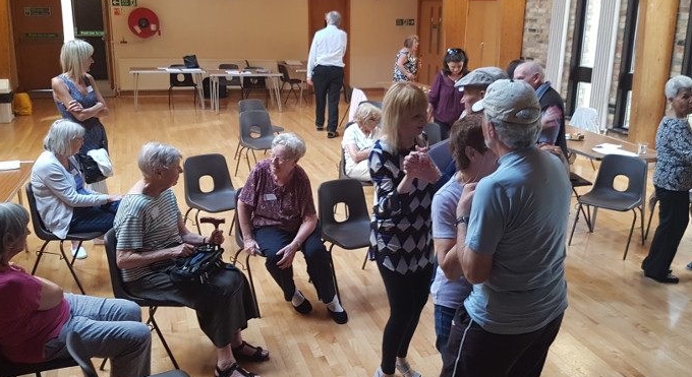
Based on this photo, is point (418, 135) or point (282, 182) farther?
point (282, 182)

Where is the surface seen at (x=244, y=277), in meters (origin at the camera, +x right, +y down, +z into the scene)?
(-0.59, 0.53, 3.83)

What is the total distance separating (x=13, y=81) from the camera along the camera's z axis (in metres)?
13.8

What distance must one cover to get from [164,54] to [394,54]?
5.66m

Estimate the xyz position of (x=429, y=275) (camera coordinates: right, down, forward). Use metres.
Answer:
(0.43, 0.45, 3.31)

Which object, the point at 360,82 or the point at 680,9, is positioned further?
the point at 360,82

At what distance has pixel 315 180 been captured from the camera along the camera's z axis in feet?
25.8

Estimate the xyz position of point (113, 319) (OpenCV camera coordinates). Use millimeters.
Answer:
(-1194, 675, 3354)

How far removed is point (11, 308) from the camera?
2.84 metres

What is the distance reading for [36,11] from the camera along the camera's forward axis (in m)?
14.5

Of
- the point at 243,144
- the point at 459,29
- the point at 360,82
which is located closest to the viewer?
the point at 243,144

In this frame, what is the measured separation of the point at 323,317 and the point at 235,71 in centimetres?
973

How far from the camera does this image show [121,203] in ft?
11.9

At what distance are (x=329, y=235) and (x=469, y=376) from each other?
2.40 meters

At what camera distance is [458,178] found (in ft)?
8.85

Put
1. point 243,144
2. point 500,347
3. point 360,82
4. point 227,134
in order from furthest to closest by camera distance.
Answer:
point 360,82 > point 227,134 > point 243,144 > point 500,347

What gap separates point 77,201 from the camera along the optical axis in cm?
456

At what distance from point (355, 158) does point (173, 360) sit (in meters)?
2.65

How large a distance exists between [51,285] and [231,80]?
12.1m

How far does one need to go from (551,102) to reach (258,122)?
13.2 feet

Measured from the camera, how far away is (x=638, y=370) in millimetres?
3912

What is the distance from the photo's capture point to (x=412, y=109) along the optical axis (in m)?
3.05

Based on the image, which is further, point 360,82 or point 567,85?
point 360,82
